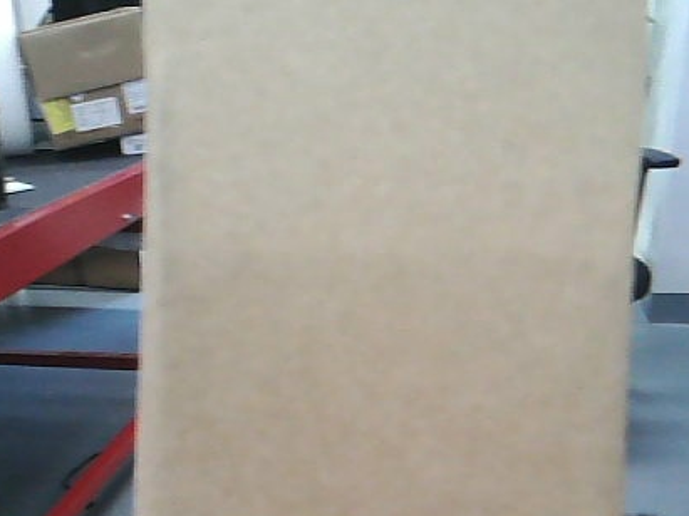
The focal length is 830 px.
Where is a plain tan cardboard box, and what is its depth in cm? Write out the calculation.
Location: (383, 376)
Endpoints: (142, 368), (628, 378)
Span in the image = sqrt((628 - 142)**2 + (378 - 368)**2) = 486 px
Actual span ~ 4.9 cm
Depth = focal length * actual span / span in the image = 830 * 4.9 / 486 = 8.4 cm
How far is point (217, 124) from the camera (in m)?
0.08
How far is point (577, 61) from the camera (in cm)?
8.1
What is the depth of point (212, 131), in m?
0.08
